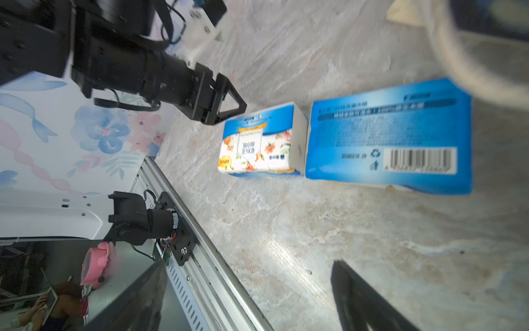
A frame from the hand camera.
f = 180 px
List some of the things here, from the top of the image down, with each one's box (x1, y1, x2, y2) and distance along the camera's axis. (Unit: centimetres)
- blue tissue pack: [306, 79, 472, 194]; 16.9 cm
- pink round object: [80, 242, 110, 285]; 61.8 cm

